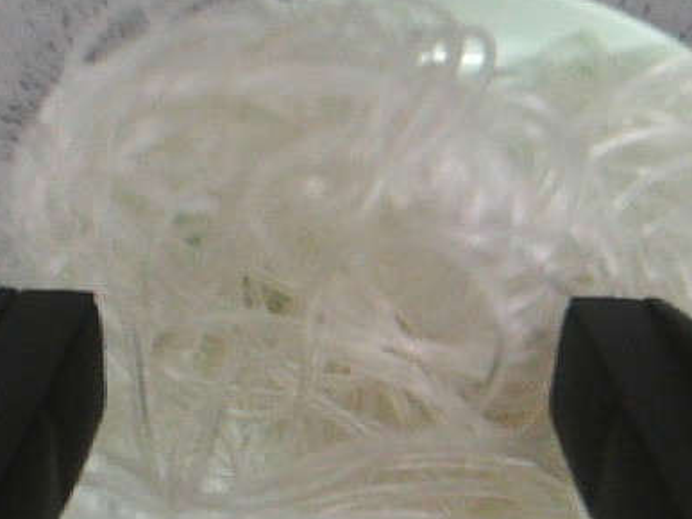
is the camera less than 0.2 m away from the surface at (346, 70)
Yes
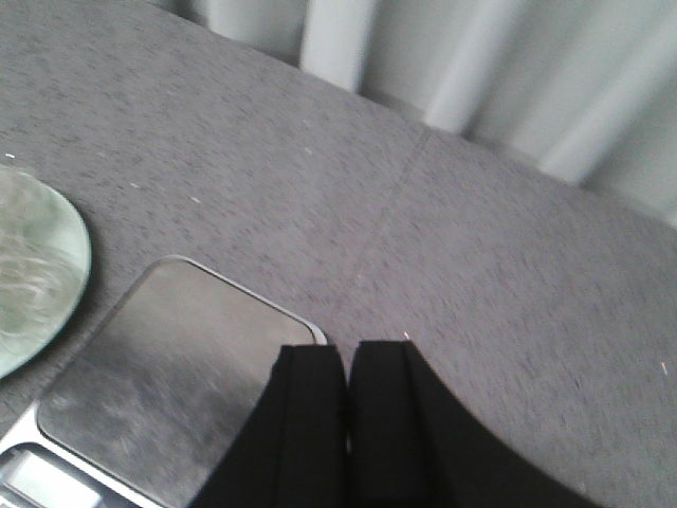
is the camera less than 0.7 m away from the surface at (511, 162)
Yes
